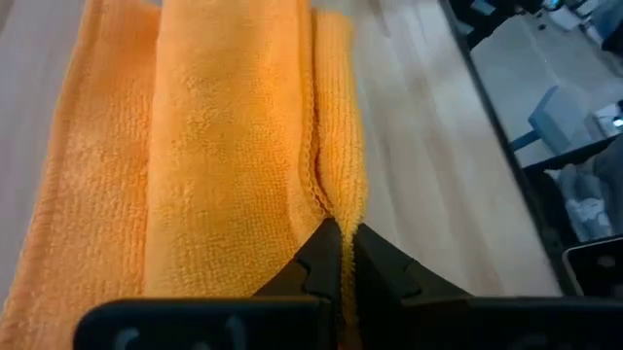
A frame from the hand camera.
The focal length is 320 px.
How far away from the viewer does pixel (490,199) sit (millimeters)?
231 millimetres.
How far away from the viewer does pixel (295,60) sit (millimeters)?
141 millimetres.
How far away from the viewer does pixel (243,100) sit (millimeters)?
139 millimetres.
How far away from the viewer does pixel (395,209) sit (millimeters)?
179 millimetres.
